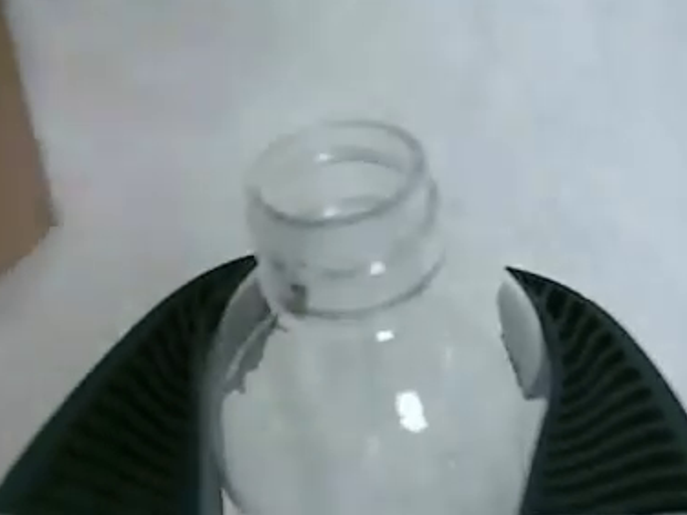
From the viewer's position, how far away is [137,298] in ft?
0.696

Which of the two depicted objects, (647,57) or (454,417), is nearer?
(454,417)

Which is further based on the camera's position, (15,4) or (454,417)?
(15,4)

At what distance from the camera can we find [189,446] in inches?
3.90

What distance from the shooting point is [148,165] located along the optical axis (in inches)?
7.66

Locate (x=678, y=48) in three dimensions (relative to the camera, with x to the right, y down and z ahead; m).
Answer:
(0.071, -0.044, 0.168)

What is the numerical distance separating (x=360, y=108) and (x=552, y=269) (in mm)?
60

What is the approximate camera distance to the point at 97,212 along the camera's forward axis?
202 mm

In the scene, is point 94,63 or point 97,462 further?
point 94,63

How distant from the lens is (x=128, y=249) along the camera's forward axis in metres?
0.206

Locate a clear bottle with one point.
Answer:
[369,399]

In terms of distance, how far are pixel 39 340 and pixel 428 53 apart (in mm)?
126

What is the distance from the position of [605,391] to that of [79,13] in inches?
5.39

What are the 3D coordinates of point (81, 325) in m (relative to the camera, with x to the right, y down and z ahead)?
(-0.067, 0.017, 0.218)

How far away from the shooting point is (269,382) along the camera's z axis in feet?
0.355

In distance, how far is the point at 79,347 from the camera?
0.727 ft

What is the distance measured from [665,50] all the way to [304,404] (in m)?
0.115

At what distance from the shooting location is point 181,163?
194mm
